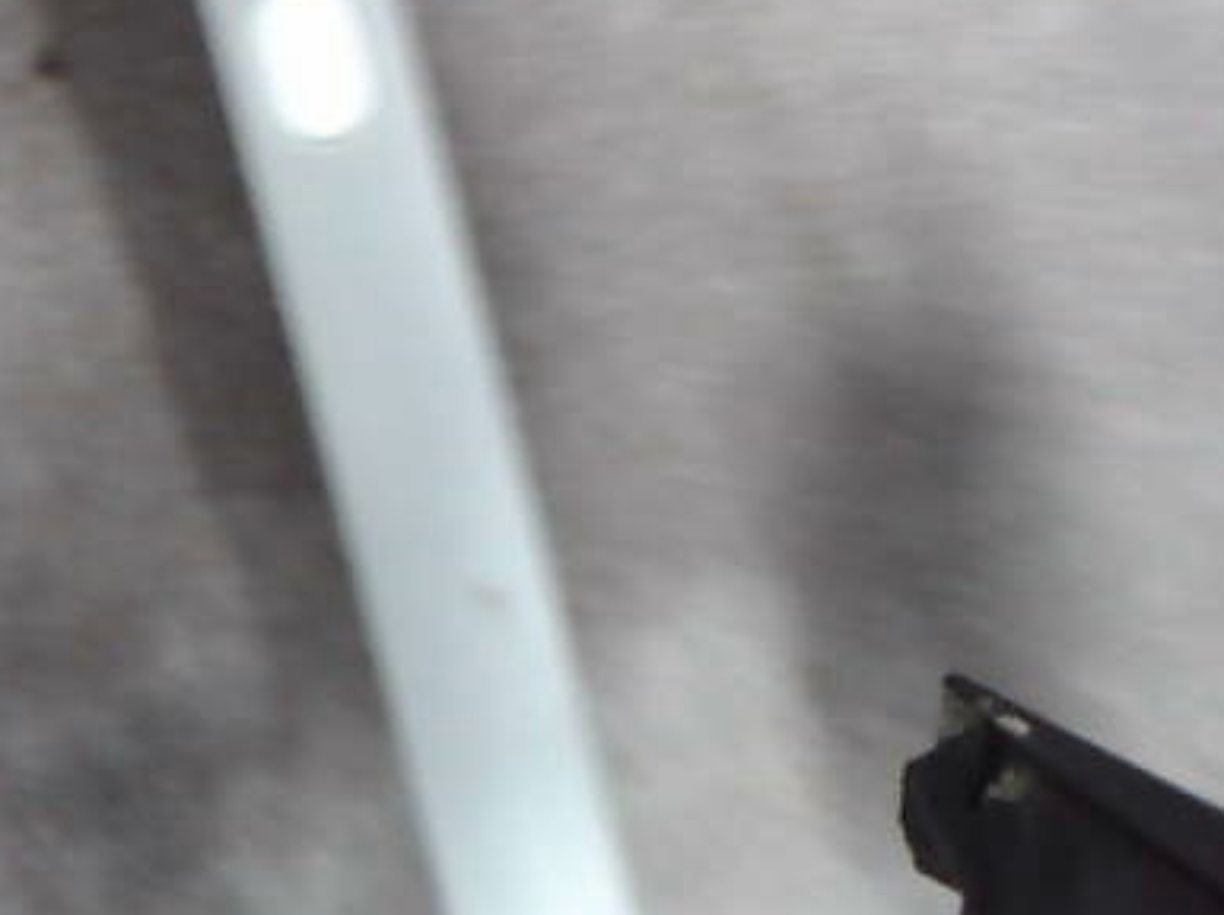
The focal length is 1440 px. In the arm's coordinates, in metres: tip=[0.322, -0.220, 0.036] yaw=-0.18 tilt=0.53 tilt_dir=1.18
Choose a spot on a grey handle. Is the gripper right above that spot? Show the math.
Grey handle: pixel (414, 474)
Where the gripper would land: (429, 723)
Error right in the image ≈ -0.001 m
Error up in the image ≈ 0.026 m
Image right, in the arm's axes = (cos(yaw), sin(yaw)) = (cos(-0.18), sin(-0.18)) = (0.984, -0.179)
Image up, in the arm's axes = (-sin(yaw), cos(yaw)) = (0.179, 0.984)
Move = error right * image right + error up * image up = -0.001 * (0.984, -0.179) + 0.026 * (0.179, 0.984) = (0.004, 0.026) m
Goal = tip + move = (0.322, -0.220) + (0.004, 0.026) = (0.326, -0.194) m
Length of the move = sqrt(0.004^2 + 0.026^2) = 0.026 m
Lined up (within 0.02 m)? 0.026 >= 0.02, so no
